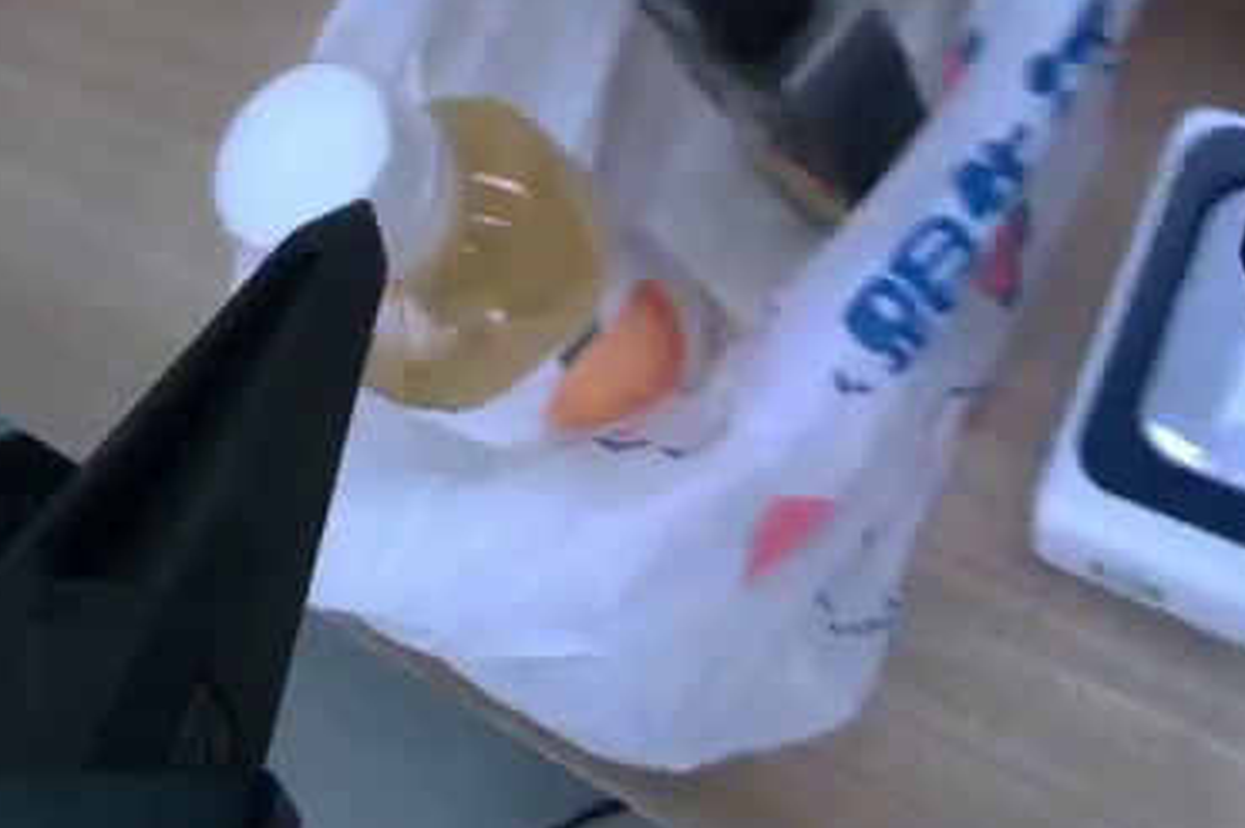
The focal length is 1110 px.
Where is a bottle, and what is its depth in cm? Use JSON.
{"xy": [550, 338], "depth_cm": 22.6}
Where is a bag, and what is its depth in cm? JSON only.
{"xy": [647, 583], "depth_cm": 24.6}
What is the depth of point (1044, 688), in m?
0.286
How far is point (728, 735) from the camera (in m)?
0.283
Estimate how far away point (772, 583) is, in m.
0.262
